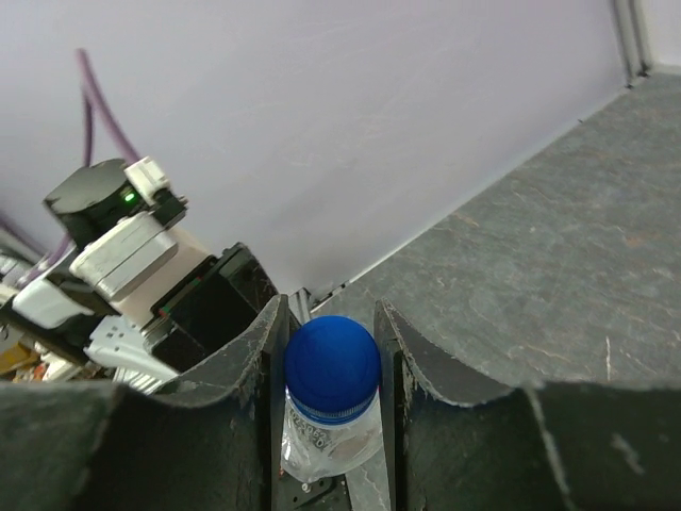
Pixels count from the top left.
Prompt: Distance to pixel (520, 108) exceeds distance to pixel (178, 392) by how much? No need to be exact.
Response: 26 in, approximately.

Prompt: Judging from the image, how far is pixel (226, 289) from pixel (646, 48)? No need to be exact.
Response: My estimate is 32 in.

Prompt: I want to know how far pixel (609, 345) is from pixel (520, 108). No need to be exact.
Response: That's roughly 19 in.

Prompt: What's the camera depth reading for pixel (365, 77)? No need to be exact.
Response: I'd say 26 in.

